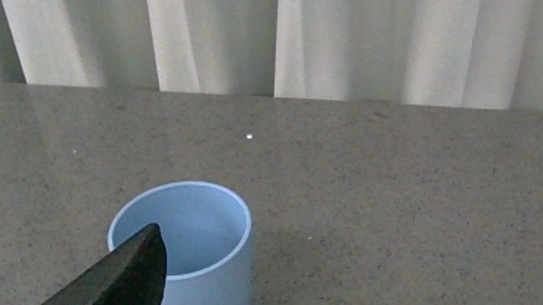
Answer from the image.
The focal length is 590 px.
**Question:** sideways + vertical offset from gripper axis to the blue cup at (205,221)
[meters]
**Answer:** Left by 0.10 meters and down by 0.18 meters.

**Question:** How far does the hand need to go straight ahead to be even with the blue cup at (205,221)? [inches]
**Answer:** 9 inches.

